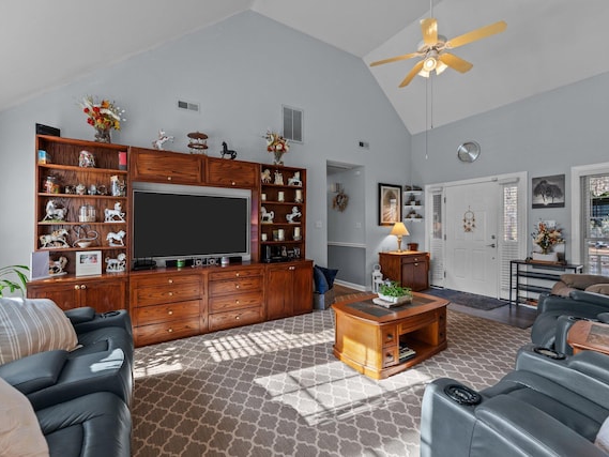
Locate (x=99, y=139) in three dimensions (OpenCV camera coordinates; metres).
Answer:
(-2.25, -0.97, 3.27)

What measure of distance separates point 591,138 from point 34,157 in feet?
23.0

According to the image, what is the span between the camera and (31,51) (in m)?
2.67

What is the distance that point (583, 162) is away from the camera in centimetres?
436

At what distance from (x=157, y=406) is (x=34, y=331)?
953mm

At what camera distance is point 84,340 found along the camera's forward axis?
207 cm

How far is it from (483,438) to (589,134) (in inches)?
200

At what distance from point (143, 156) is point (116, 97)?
0.87 metres

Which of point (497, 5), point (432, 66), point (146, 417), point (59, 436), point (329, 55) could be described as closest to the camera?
point (59, 436)

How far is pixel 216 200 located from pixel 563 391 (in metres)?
3.61

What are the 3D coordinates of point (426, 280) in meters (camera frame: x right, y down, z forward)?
(2.44, 1.05, 6.03)

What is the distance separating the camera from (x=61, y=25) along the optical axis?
2.62 m

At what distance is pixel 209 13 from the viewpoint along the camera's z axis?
381 cm

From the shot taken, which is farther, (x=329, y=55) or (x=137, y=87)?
(x=329, y=55)

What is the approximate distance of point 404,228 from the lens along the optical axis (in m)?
5.80

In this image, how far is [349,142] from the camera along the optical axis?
5.54 metres

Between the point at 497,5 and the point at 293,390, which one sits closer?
the point at 293,390

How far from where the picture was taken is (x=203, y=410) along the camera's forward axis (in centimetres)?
213

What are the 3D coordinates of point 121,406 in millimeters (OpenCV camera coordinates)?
(-863, 838, 1406)

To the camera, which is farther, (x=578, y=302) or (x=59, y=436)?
(x=578, y=302)

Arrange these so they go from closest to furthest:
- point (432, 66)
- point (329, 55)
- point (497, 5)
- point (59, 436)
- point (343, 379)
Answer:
point (59, 436)
point (343, 379)
point (432, 66)
point (497, 5)
point (329, 55)

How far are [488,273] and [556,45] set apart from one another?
3.54 m

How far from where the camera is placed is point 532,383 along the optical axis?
1570 mm
